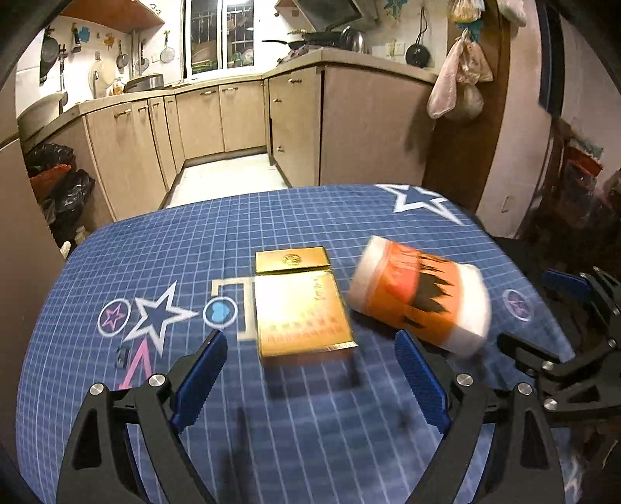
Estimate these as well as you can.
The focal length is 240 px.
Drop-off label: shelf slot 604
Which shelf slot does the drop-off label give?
The label gives shelf slot 604.
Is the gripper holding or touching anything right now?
No, the gripper's jaws are open and nothing is between their tips.
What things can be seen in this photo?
There is a gold box and an orange and white cylinder on a table with a blue grid cover, with kitchen cabinets, a counter, hanging utensils, pans and plastic bags behind, and black gripper jaws with blue pads in front.
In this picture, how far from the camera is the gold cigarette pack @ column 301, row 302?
145 mm
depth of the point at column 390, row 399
120 mm
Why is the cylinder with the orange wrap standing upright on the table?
It isn't upright; it's lying on its side.
